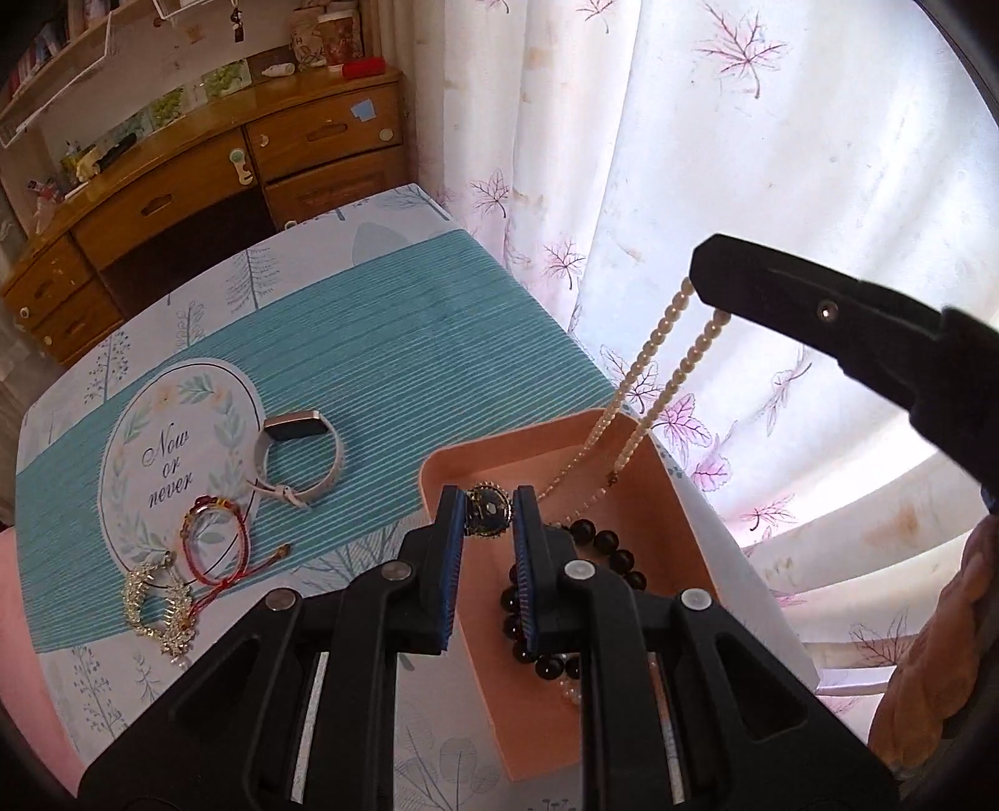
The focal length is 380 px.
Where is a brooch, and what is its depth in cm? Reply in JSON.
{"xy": [489, 509], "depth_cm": 12.4}
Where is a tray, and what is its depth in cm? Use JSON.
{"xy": [661, 499], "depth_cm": 19.6}
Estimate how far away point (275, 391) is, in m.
0.260
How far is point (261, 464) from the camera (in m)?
0.224
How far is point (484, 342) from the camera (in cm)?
28.9
